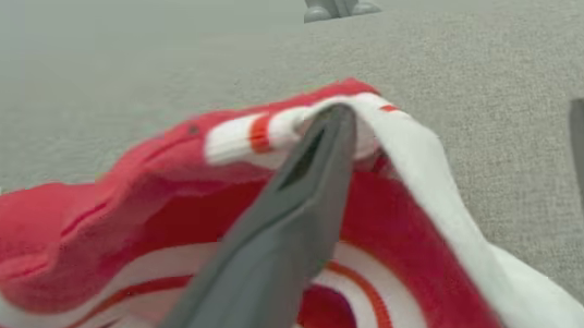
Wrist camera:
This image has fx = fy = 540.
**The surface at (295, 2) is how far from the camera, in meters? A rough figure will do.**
Its depth is about 0.75 meters.

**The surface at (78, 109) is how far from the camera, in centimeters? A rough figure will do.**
Somewhere near 41 centimeters.

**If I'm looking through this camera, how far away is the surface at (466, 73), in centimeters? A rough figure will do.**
29 centimeters or so.

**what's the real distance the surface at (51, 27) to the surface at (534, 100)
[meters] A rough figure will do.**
Around 0.80 meters, point to point.

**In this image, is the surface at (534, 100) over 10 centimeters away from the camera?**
yes

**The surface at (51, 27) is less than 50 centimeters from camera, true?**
no

